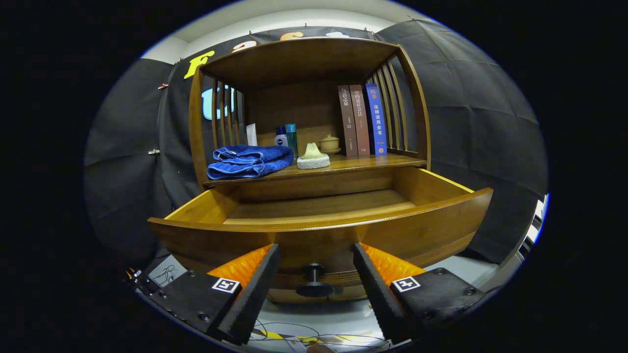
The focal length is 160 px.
Query: distance camera the spot at (349, 76)
Give it in cm.
Result: 49.8 centimetres
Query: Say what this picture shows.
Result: A two-fingered gripper with orange pads faces a wooden cabinet with an open, empty drawer and a shelf holding a blue towel, books and a few small items.
Query: How far off is the spot near (283, 139) from whoever took this picture? Give it in cm.
Result: 55.6 centimetres
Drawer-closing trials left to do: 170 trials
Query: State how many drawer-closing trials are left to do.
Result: 170 trials
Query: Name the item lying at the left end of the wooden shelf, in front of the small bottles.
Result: It is a folded blue towel.
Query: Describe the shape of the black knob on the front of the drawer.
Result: The black knob looks round.
